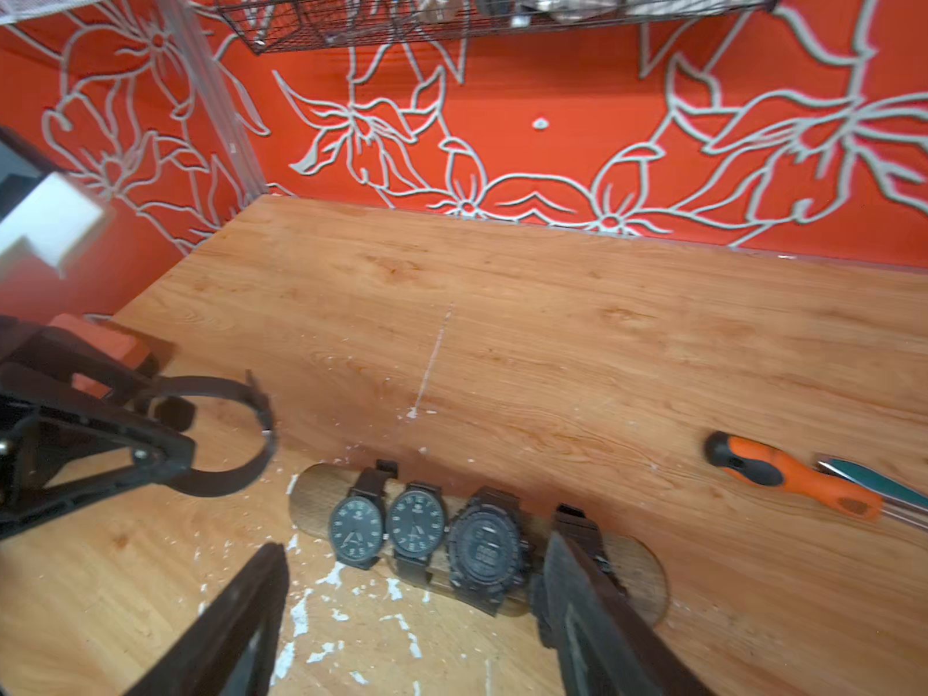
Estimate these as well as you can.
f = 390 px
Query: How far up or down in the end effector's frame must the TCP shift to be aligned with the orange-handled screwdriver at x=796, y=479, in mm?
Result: down: 140
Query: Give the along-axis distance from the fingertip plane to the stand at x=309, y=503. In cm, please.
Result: 14.9
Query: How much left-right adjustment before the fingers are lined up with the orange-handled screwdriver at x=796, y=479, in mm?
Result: right: 294
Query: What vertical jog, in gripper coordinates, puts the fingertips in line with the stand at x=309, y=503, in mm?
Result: down: 147
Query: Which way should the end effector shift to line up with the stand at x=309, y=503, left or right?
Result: left
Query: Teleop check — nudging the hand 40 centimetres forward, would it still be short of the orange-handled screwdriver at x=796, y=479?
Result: no
